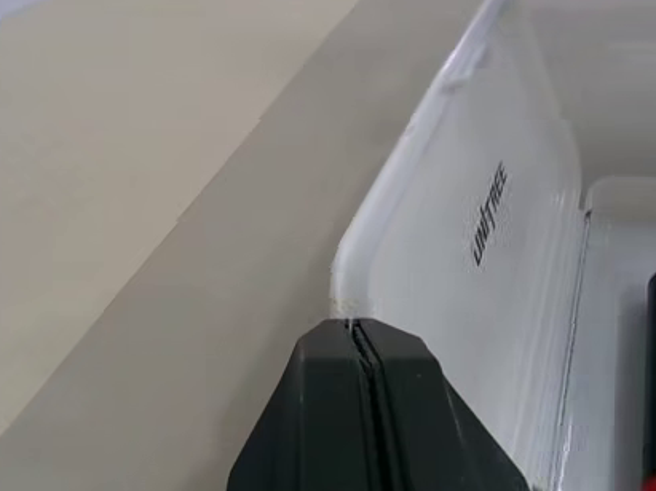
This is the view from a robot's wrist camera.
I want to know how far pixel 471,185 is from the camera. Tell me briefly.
Seen from the camera, pixel 471,185 lies at a depth of 15.9 centimetres.

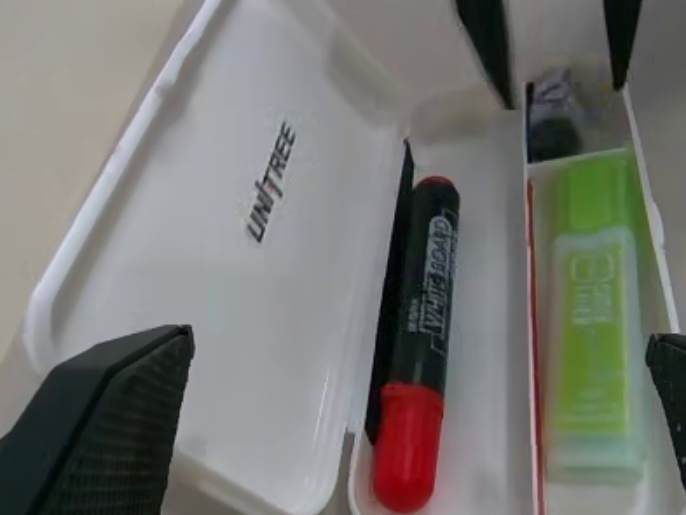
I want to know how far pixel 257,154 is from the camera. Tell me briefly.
Seen from the camera, pixel 257,154 lies at a depth of 20.6 centimetres.

